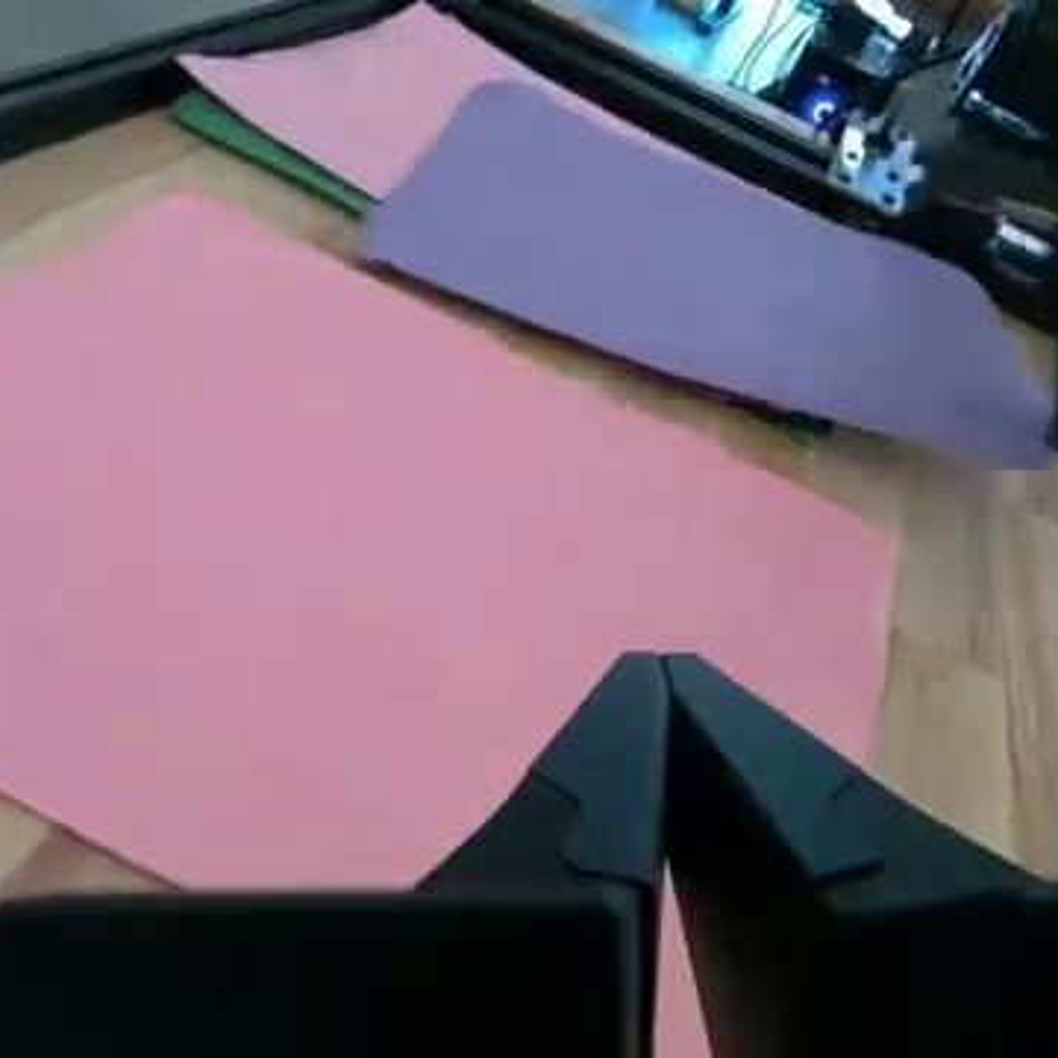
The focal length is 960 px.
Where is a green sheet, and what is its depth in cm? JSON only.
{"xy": [204, 113], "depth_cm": 40.4}
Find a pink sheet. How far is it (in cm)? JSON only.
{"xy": [189, 539], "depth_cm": 25.0}
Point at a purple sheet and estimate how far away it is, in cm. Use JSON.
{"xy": [574, 230], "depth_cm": 44.3}
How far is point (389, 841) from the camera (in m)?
0.21
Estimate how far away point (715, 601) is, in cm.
30.5
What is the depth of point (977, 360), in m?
0.49
